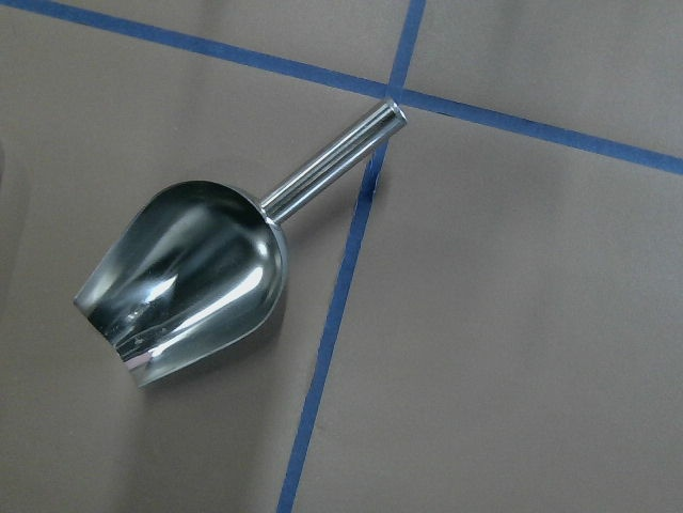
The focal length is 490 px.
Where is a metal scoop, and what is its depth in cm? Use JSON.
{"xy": [193, 277], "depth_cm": 29.9}
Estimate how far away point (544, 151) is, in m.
0.316
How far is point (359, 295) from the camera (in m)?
0.324
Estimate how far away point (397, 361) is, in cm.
32.5
